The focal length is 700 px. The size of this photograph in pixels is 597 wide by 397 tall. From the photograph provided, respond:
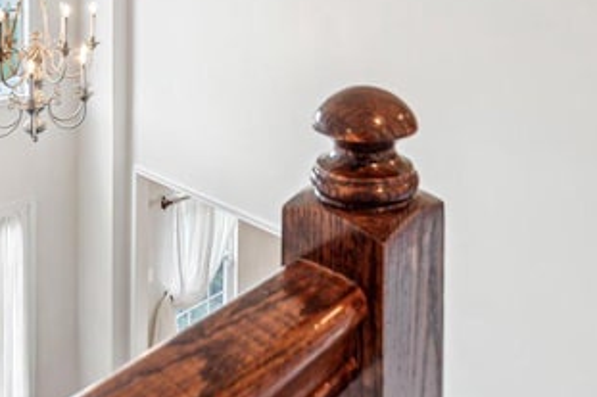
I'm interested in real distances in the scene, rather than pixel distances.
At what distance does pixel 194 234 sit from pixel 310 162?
2.35m

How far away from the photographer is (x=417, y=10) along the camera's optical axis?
3224 mm

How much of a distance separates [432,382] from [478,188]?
2612 millimetres

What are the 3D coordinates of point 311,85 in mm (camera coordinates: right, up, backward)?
(72, 629, -3846)

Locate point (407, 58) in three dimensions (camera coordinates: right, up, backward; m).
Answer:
(0.52, 0.67, -3.31)

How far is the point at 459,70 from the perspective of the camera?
10.2 ft

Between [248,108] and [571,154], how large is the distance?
2077 mm

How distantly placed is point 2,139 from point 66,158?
588mm

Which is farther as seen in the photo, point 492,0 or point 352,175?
point 492,0

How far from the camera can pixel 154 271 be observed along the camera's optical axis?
5.85 m

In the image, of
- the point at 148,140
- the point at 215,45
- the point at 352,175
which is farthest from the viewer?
the point at 148,140

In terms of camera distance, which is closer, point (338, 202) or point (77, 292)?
point (338, 202)

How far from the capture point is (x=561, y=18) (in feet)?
8.95

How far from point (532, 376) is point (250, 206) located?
2.01m

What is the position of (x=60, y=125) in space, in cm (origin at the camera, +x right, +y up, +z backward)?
(-197, 60, -569)

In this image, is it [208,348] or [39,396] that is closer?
[208,348]

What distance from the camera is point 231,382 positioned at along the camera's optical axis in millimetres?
447

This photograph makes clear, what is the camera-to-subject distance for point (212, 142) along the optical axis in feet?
15.3

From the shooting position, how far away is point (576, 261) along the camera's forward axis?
283 cm

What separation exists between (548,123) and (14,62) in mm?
4014

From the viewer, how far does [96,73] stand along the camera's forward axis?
5.46 m

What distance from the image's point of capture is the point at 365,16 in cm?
347

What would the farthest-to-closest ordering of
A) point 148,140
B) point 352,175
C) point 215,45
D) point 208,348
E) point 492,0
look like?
point 148,140, point 215,45, point 492,0, point 352,175, point 208,348
